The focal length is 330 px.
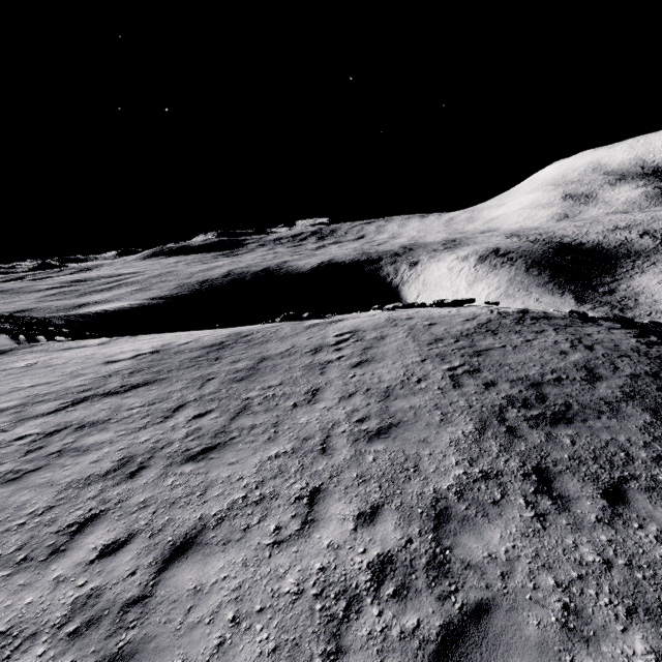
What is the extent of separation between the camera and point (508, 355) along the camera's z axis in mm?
11328

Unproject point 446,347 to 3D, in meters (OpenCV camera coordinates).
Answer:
(4.33, 0.60, 12.43)

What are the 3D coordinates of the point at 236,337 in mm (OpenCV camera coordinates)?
(-4798, 341, 16781)

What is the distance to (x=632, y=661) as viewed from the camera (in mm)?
3438

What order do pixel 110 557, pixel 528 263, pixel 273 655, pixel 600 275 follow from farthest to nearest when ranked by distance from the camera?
pixel 528 263
pixel 600 275
pixel 110 557
pixel 273 655

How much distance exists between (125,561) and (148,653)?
1.60 metres

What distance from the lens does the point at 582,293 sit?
188ft

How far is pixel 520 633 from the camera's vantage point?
3738mm

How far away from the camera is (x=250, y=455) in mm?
7293

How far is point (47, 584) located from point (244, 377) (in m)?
7.17

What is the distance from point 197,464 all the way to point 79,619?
2.99 m

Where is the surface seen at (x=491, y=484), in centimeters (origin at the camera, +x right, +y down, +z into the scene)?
(284, 271, 585)

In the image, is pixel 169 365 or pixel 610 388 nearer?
pixel 610 388

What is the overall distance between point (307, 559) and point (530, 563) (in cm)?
306

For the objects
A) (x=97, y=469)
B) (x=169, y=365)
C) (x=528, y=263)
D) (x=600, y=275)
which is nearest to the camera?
(x=97, y=469)

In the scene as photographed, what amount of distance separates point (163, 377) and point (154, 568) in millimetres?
8634

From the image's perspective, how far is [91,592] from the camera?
469 cm

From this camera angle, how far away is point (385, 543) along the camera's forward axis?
16.2ft

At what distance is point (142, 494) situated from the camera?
6.48m

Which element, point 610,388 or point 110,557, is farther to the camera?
point 610,388

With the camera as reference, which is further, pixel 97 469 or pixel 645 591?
pixel 97 469

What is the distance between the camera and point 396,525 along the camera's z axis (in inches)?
205

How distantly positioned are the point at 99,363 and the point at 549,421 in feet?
56.9
